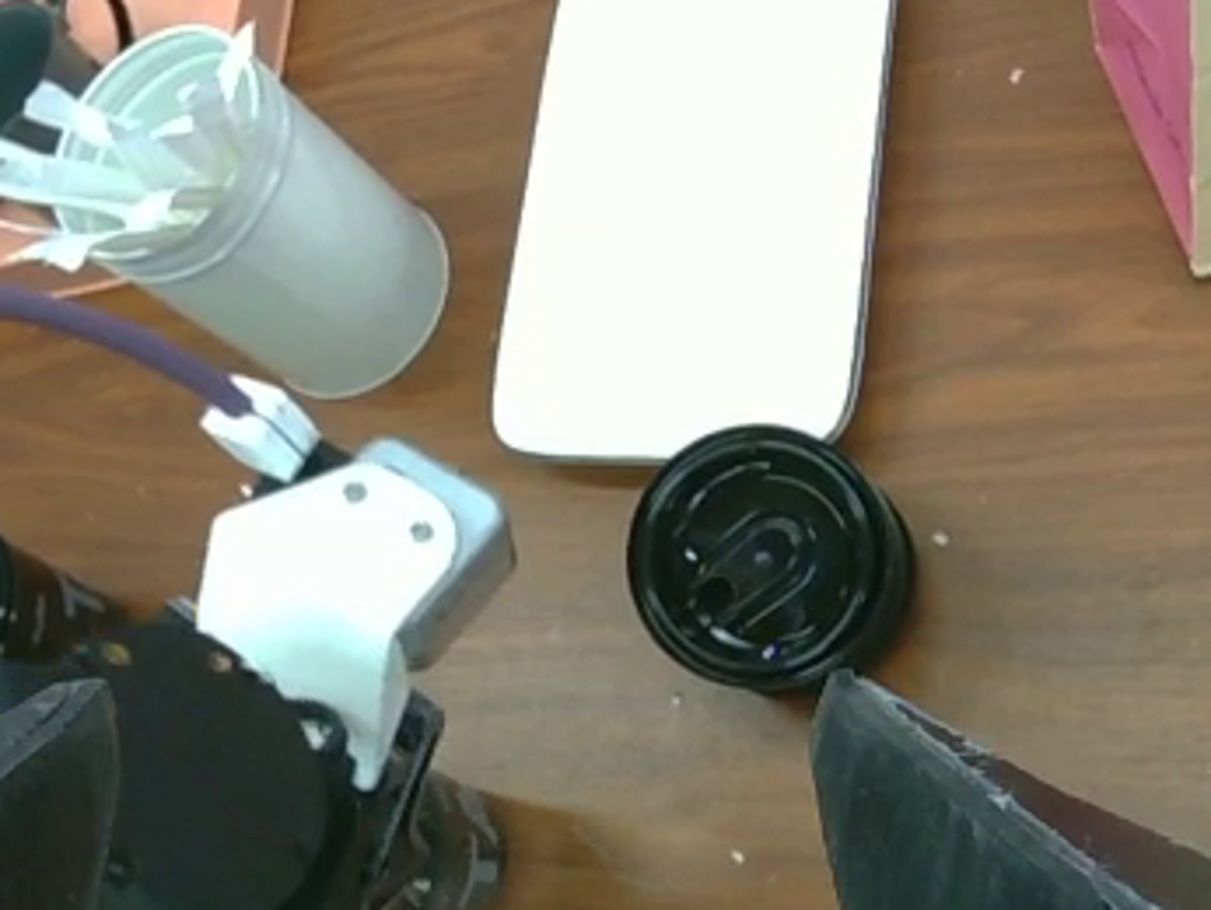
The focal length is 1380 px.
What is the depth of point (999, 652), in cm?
49.2
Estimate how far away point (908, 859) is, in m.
0.117
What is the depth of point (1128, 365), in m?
0.499
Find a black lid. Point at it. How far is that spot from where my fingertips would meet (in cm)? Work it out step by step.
Where the fingertips would meet: pixel (459, 705), depth ~ 14.9 cm
Black lid: pixel (768, 561), depth ~ 47.4 cm
Ahead = object depth - fingertip depth = 47.4 - 14.9 = 32.5 cm
Right of the fingertips ~ 10.3 cm
Down from the fingertips ~ -1.0 cm
Distance = sqrt(ahead**2 + right**2 + down**2) = sqrt(32.5**2 + 10.3**2 + (-1.0)**2) = 34.1 cm
